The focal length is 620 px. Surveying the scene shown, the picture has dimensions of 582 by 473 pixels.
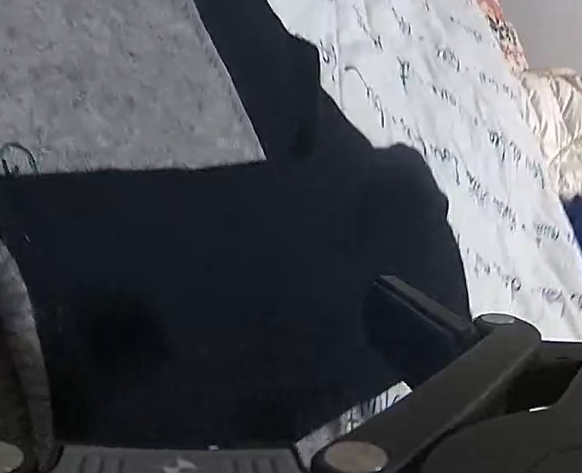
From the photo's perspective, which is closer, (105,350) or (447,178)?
(105,350)

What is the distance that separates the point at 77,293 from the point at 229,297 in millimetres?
62

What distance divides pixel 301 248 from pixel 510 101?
0.432m

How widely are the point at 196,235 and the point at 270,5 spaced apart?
170 millimetres

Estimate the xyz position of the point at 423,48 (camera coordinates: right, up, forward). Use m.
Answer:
(0.123, 0.163, 0.531)

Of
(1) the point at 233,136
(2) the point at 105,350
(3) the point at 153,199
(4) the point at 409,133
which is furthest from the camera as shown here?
(4) the point at 409,133

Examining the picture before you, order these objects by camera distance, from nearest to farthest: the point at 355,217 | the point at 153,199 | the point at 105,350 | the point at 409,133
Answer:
the point at 105,350
the point at 153,199
the point at 355,217
the point at 409,133

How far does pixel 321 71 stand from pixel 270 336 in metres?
0.186

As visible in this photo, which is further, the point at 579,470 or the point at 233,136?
the point at 233,136

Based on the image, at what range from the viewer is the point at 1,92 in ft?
0.529

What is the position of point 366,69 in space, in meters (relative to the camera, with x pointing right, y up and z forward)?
(0.052, 0.109, 0.401)

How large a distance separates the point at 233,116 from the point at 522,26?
1845 millimetres

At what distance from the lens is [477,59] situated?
585mm

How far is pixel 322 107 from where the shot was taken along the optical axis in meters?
0.319

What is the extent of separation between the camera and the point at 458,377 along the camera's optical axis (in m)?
0.087

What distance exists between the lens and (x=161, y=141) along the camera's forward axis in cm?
21.3

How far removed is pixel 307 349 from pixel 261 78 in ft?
0.413

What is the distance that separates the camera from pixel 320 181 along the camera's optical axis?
287 millimetres

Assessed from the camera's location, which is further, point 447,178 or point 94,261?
point 447,178

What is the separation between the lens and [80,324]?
155 mm

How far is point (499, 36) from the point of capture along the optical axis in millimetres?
1131

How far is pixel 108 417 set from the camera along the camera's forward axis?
15.4cm

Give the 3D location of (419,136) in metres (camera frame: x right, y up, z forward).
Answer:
(0.096, 0.071, 0.449)
